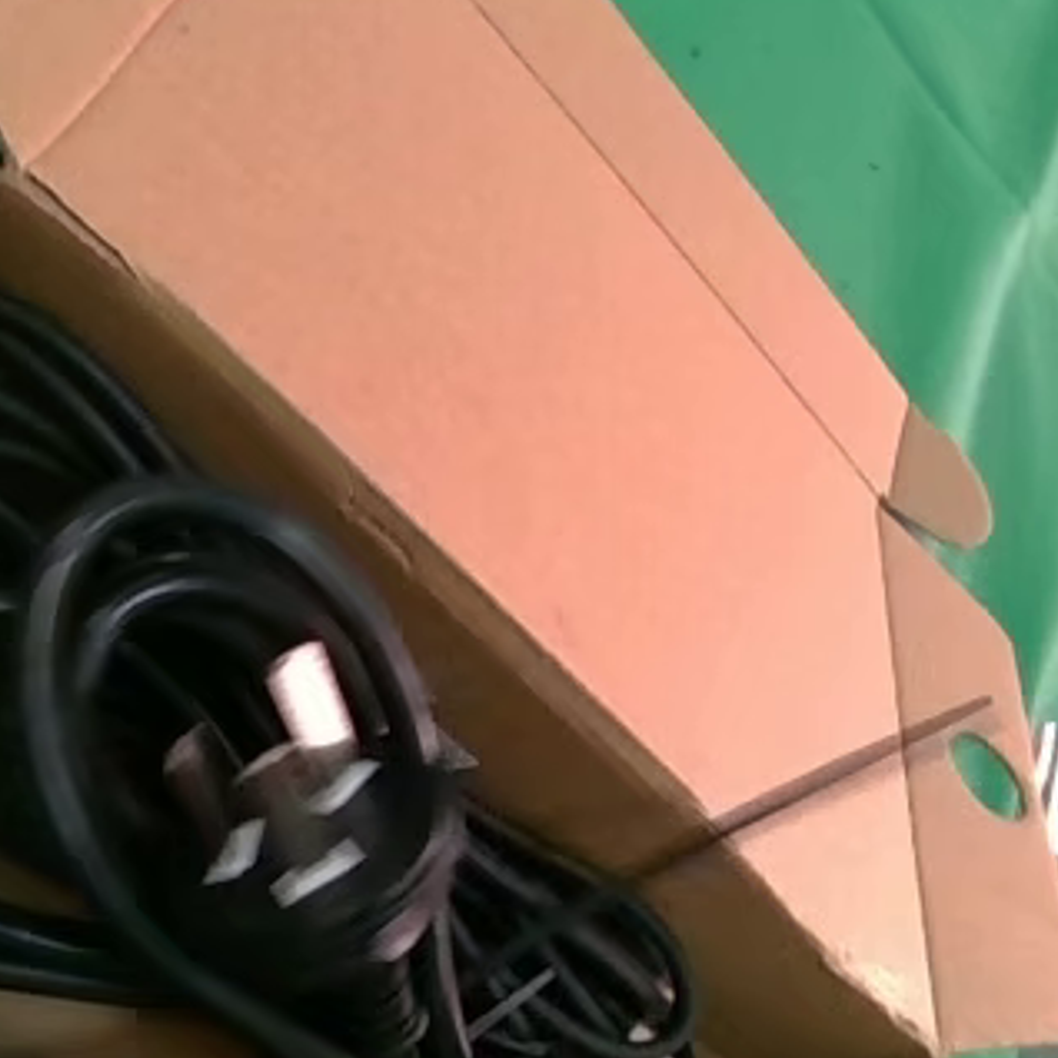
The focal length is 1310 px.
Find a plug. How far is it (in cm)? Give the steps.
Position in the image: (317, 886)
Opposite edges: (220, 967), (424, 762)
Apparent span = √((424 - 220)² + (967 - 762)²) = 289 px
Actual span ≈ 3.5 cm
Depth = focal length × actual span / apparent span = 1310 × 3.5 / 289 = 15.9 cm
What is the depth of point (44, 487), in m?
0.184
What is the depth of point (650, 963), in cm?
23.5
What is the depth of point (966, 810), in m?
0.304
